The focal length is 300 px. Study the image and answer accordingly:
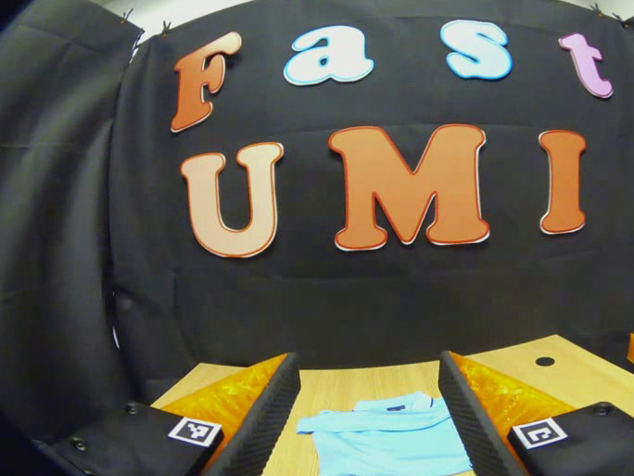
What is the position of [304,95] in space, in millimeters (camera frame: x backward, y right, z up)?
(-702, -48, 424)

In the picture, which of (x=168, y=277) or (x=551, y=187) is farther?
(x=168, y=277)

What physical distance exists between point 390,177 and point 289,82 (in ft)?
1.35

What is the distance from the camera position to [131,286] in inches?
29.85

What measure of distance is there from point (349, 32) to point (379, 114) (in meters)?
0.33

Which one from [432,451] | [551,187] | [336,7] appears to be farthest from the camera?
[336,7]

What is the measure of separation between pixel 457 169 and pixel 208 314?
0.80 meters

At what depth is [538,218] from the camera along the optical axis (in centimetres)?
60.6

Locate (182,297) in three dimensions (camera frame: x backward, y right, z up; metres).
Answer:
(-0.811, -0.410, -0.198)

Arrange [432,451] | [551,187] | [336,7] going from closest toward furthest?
[432,451] → [551,187] → [336,7]

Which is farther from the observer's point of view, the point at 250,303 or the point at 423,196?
the point at 250,303

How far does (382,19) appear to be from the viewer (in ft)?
2.10

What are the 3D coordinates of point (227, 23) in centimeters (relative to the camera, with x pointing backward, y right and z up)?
(-73.2, -35.7, 81.5)

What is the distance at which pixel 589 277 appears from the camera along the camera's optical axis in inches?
23.03

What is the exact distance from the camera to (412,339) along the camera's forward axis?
0.71 m

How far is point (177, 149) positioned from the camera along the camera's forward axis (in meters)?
0.78

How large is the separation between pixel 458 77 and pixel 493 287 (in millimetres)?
645

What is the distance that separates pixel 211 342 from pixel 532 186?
1.03 metres

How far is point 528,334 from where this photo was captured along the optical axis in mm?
648

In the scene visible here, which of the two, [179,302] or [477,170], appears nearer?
[477,170]

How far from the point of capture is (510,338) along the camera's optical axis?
2.166ft

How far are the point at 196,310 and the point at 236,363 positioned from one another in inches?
8.38

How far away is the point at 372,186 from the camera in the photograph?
678mm
